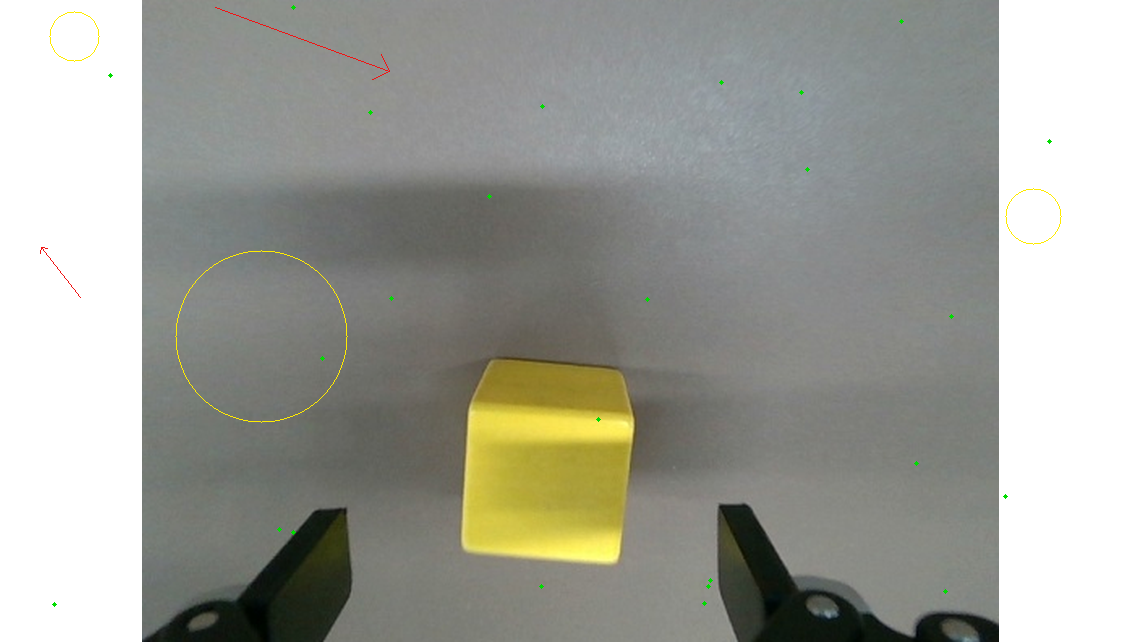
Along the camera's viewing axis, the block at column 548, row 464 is 19.3 centimeters out.
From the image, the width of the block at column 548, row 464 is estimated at 5.1 centimeters.
